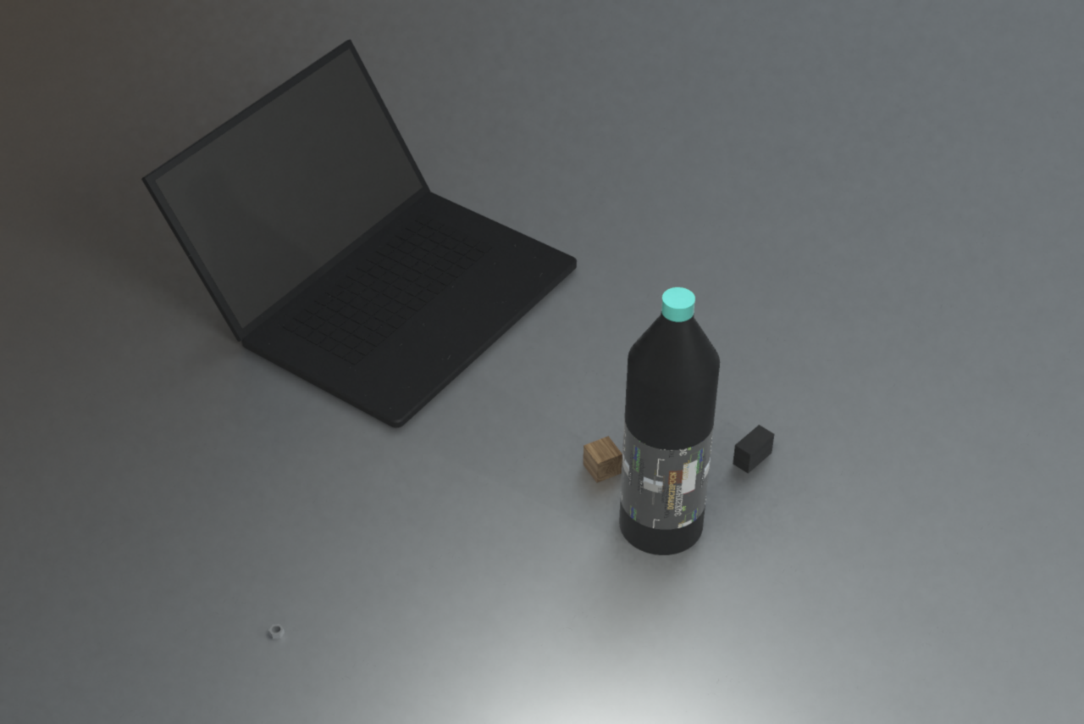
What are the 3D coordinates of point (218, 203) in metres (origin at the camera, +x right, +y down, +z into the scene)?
(-0.373, -0.182, 1.936)

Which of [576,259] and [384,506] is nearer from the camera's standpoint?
[384,506]

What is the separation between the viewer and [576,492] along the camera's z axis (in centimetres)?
179.1

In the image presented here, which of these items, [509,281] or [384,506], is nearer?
[384,506]

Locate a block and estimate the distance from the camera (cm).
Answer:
(602, 459), 178.5 cm

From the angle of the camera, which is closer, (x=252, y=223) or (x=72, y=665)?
(x=72, y=665)

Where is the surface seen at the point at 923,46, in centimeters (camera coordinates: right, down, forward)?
(55.2, -45.7, 243.3)

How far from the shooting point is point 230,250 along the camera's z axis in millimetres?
1944

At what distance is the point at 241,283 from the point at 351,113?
27.4 cm

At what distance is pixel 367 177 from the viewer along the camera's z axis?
2.088m

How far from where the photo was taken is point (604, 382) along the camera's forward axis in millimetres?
1915

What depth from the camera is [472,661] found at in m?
1.628

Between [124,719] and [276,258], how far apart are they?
618 millimetres

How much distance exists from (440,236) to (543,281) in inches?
6.01

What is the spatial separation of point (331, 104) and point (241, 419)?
16.87 inches

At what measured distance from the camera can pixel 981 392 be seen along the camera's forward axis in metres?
1.905

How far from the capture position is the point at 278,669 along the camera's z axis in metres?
1.621

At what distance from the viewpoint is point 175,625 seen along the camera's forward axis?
1.659 meters
